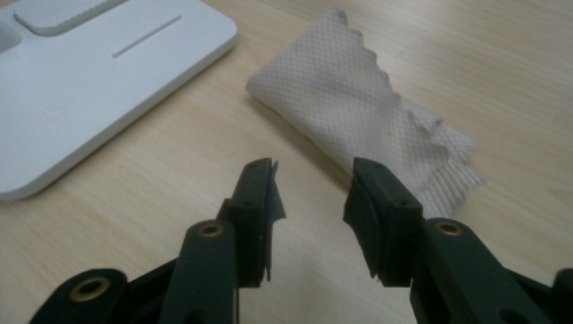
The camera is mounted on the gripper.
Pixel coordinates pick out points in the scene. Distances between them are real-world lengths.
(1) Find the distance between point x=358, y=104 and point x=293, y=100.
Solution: 3.6 centimeters
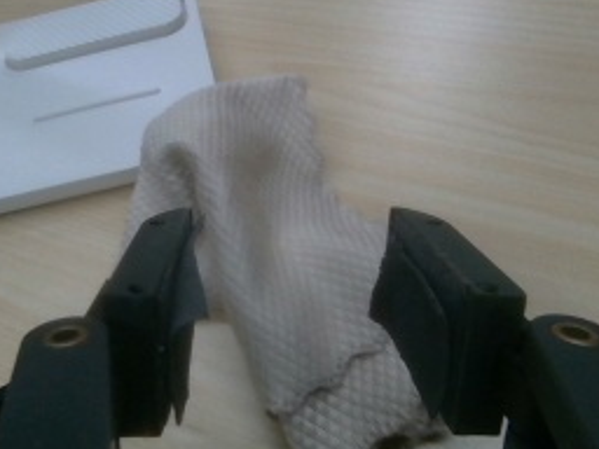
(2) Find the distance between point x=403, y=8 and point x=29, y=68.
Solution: 18.7 centimeters
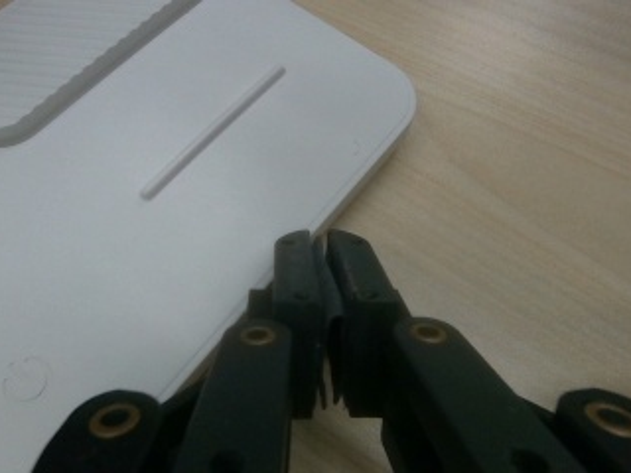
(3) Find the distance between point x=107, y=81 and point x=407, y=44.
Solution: 10.0 centimeters
